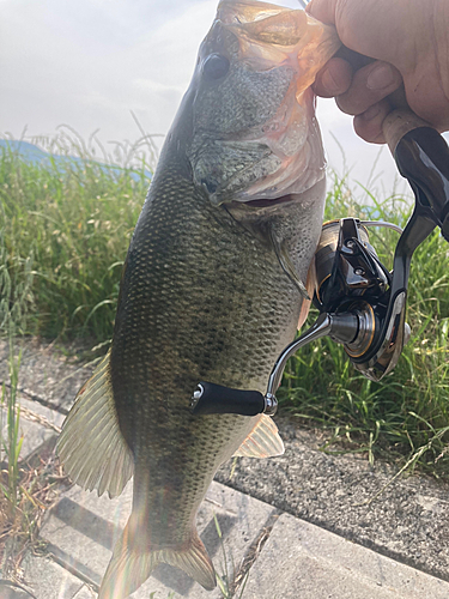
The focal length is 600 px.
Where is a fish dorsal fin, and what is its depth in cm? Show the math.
Location: (96, 437)
Opposite edges: (99, 494), (107, 354)
Size in the image = sqrt((107 - 99)^2 + (494 - 354)^2) = 140 px
Physical size: about 9.2 cm
Distance = focal length * physical size / size in the image = 600 * 9.2 / 140 = 39.4 cm
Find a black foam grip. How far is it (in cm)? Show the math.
Location: (228, 400)
Opposite edges: (194, 400), (264, 403)
Size in the image = sqrt((264 - 194)^2 + (403 - 400)^2) = 70 px
Physical size: about 3.7 cm
Distance = focal length * physical size / size in the image = 600 * 3.7 / 70 = 31.7 cm
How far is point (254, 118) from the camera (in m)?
0.368
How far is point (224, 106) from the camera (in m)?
0.373
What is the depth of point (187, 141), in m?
0.380
